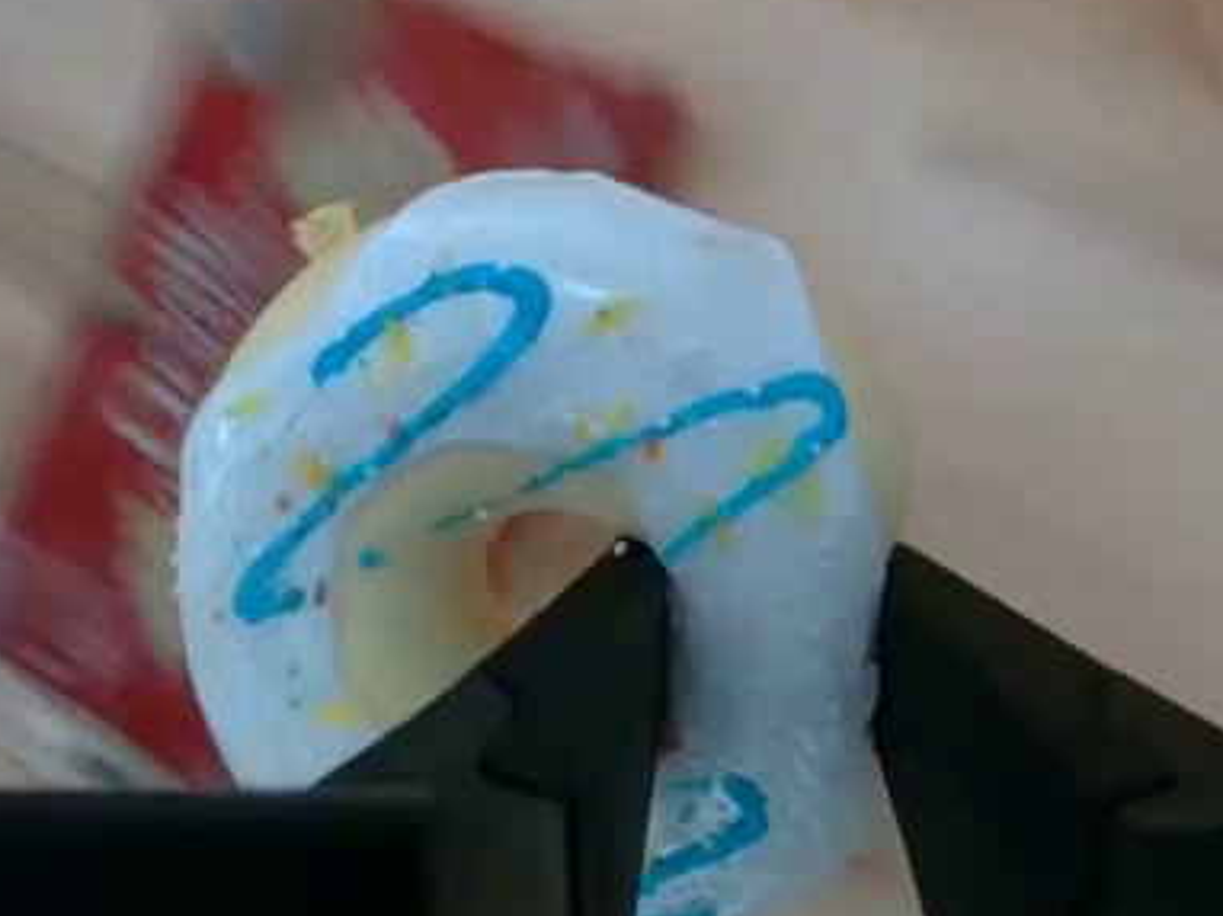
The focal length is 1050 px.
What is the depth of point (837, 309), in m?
0.185
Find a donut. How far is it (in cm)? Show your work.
Position in the image: (542, 373)
Opposite edges: (180, 533), (879, 585)
Apparent size = √((879 − 180)² + (585 − 533)²) = 701 px
Actual size ≈ 7.0 cm
Distance from the camera = focal length × actual size ÷ apparent size = 1050 × 7.0 ÷ 701 = 10.5 cm
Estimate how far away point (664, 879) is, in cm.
10.6
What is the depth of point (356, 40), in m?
0.197
